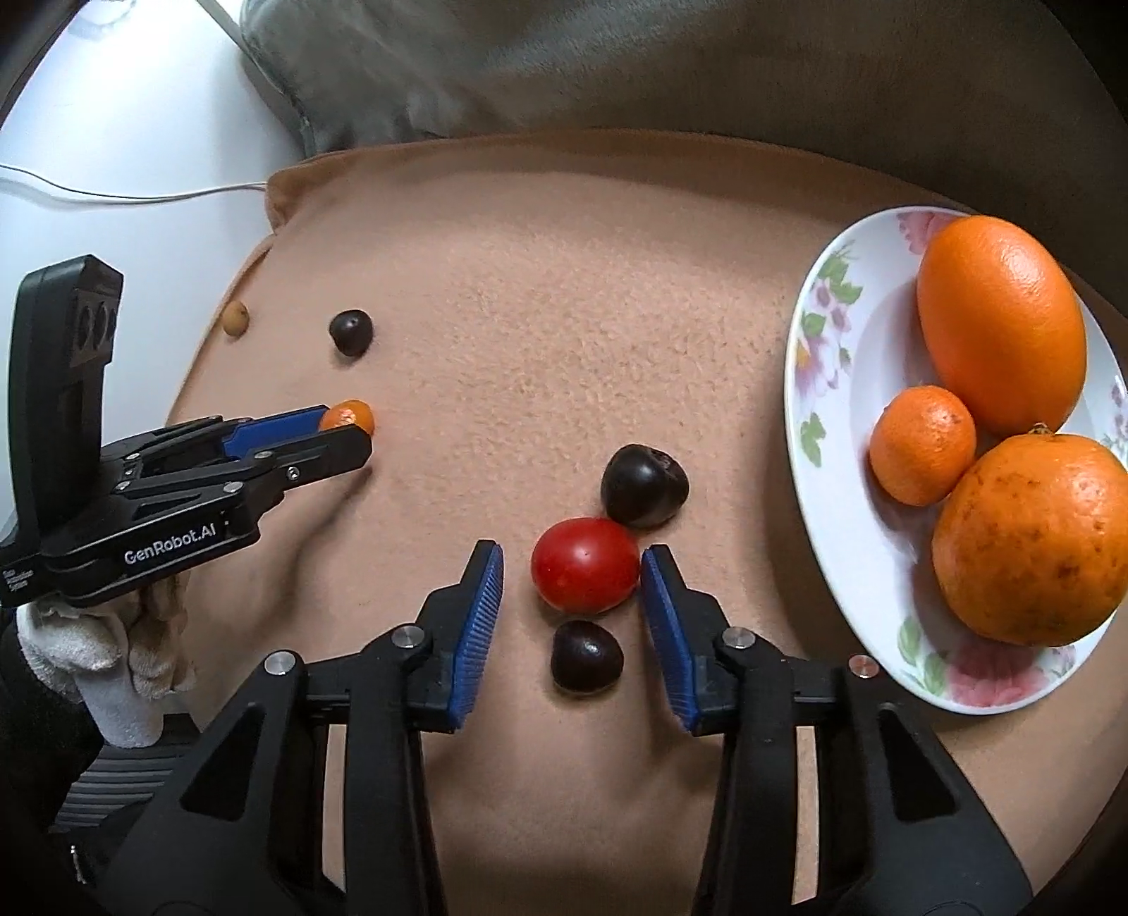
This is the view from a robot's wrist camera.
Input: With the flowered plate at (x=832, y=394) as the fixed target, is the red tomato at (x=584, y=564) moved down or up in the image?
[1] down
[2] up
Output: [2] up
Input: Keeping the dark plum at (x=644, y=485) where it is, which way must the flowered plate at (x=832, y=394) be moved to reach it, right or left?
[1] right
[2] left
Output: [2] left
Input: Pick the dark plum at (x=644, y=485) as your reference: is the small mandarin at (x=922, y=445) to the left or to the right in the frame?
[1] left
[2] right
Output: [2] right
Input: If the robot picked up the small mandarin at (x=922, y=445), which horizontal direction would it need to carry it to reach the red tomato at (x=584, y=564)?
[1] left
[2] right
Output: [1] left
